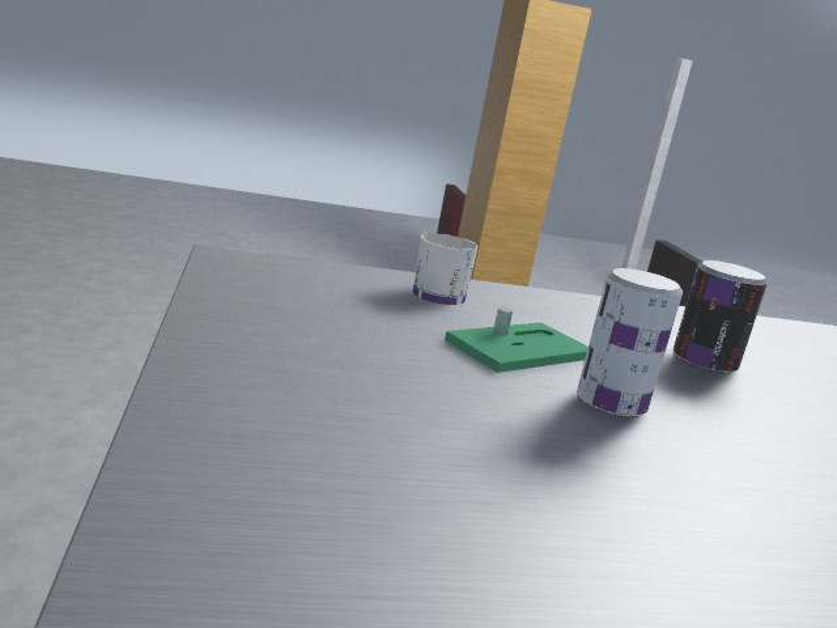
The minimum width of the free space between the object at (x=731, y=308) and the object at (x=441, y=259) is 25 centimeters.
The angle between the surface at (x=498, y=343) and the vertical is 90 deg.
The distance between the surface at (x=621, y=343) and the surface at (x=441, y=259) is 29 centimeters.
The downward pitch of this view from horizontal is 18 deg.
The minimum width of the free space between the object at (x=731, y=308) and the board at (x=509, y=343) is 11 centimeters.
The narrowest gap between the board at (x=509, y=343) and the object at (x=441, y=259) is 9 centimeters.
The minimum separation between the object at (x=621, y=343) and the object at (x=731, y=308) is 15 centimeters.
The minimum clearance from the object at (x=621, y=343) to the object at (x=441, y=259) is 23 centimeters.
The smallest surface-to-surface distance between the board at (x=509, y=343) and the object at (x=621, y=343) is 5 centimeters.
